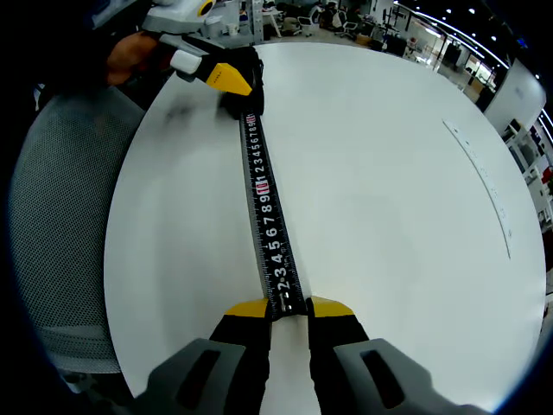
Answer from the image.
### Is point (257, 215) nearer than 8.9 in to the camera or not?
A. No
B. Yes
B.

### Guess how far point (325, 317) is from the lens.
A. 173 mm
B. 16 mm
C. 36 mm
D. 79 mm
D.

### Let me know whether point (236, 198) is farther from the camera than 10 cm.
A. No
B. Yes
B.

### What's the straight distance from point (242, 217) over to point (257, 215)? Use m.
0.020 m.

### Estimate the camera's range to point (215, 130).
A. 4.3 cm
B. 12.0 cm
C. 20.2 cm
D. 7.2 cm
C.

